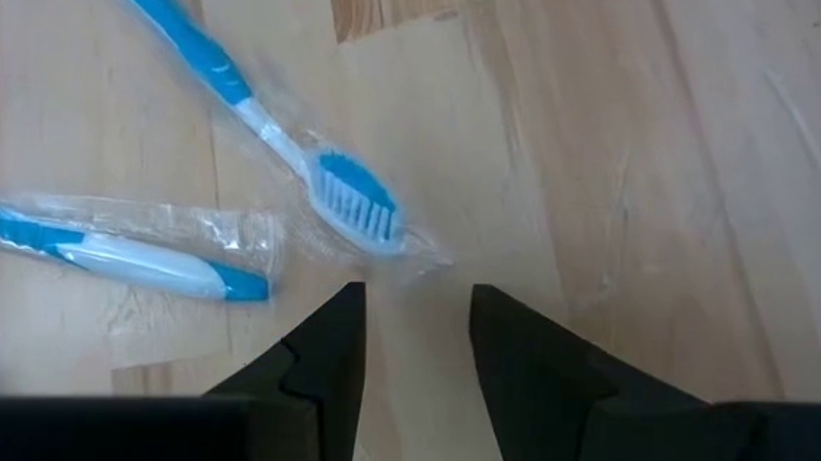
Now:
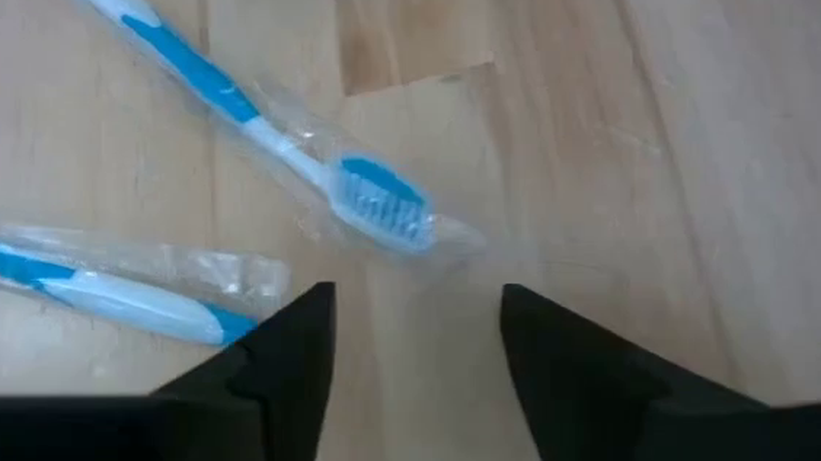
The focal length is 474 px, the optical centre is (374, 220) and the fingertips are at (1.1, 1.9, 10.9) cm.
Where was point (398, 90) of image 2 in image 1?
[390, 33]
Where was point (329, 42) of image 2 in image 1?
out of view
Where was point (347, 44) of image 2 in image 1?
out of view
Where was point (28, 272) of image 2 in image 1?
[43, 238]
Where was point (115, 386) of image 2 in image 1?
[133, 346]
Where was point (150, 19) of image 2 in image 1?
out of view
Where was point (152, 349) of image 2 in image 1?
[163, 308]
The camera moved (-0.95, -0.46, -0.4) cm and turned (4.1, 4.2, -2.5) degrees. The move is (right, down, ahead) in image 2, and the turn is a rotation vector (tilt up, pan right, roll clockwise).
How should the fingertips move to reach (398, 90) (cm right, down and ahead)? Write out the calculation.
Same point in image 1: (390, 33)
Lens distortion: small
Corrected for the turn = (390, 33) rotated by (-4.1, -4.2, 2.5) degrees = (362, 71)
Disparity in x = 362 - 398 = -36 px
Pixels from centre = 362 - 374 = -12 px
Depth = (focal length × move right - pixels from centre × move ahead) / disparity = (474 × (-0.95) - (-12) × (-0.4)) / (-36) = (-450.3 - 4.8) / (-36) = -455.1 / (-36) = 12.6 cm
Right of the camera = (x - centre x) × depth / focal length = (398 - 374) × 12.6 / 474 = 0.6 cm
Down from the camera = (y - centre y) × depth / focal length = (90 - 220) × 12.6 / 474 = -3.5 cm
From the fingertips = (right, down, depth) - fingertips = (0.6, -3.5, 12.6) - (1.1, 1.9, 10.9) = (-0.5, -5.4, 1.7) cm
Would closing now pinch that exact spot? no
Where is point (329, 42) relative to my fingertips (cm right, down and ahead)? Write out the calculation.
Same point in image 1: out of view, so can't triangulate
Estimated depth ≈ 14.3 cm
Right of the camera = (x - centre x) × depth / focal length = (329 - 374) × 14.3 / 474 = -1.4 cm
Down from the camera = (y - centre y) × depth / focal length = (42 - 220) × 14.3 / 474 = -5.4 cm
From the fingertips = (right, down, depth) - fingertips = (-1.4, -5.4, 14.3) - (1.1, 1.9, 10.9) = (-2.5, -7.3, 3.4) cm
Would closing now pinch that exact spot? no
